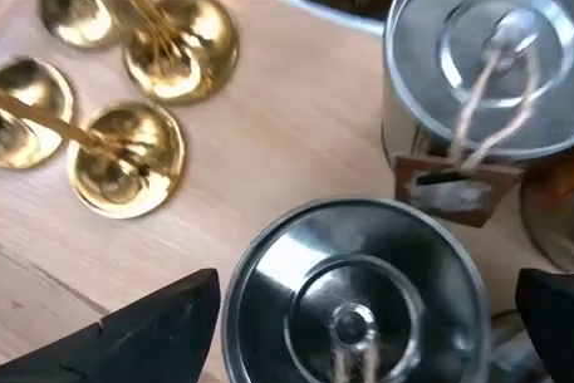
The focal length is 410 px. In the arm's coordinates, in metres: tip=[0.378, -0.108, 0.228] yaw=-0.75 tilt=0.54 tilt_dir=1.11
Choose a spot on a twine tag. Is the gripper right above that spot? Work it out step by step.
Twine tag: at (457, 195)
Spot straight below the gripper: (393, 281)
Gap right in the image ≈ 0.025 m
Gap up in the image ≈ 0.029 m
Image right, in the arm's axes = (cos(yaw), sin(yaw)) = (cos(-0.75), sin(-0.75)) = (0.732, -0.682)
Image up, in the arm's axes = (-sin(yaw), cos(yaw)) = (0.682, 0.732)
Move = gap right * image right + gap up * image up = 0.025 * (0.732, -0.682) + 0.029 * (0.682, 0.732) = (0.038, 0.004) m
Target = tip + move = (0.378, -0.108) + (0.038, 0.004) = (0.416, -0.104) m
Distance to move = sqrt(0.038^2 + 0.004^2) = 0.038 m
Lined up (within 0.02 m)? 0.038 >= 0.02, so no
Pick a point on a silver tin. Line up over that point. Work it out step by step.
Silver tin: at (444, 19)
Spot straight below the gripper: (393, 281)
Gap right in the image ≈ 0.021 m
Gap up in the image ≈ 0.081 m
Image right, in the arm's axes = (cos(yaw), sin(yaw)) = (cos(-0.75), sin(-0.75)) = (0.732, -0.682)
Image up, in the arm's axes = (-sin(yaw), cos(yaw)) = (0.682, 0.732)
Move = gap right * image right + gap up * image up = 0.021 * (0.732, -0.682) + 0.081 * (0.682, 0.732) = (0.071, 0.045) m
Target = tip + move = (0.378, -0.108) + (0.071, 0.045) = (0.449, -0.063) m
Distance to move = sqrt(0.071^2 + 0.045^2) = 0.084 m
Lined up before moving (within 0.02 m)? 0.084 >= 0.02, so no
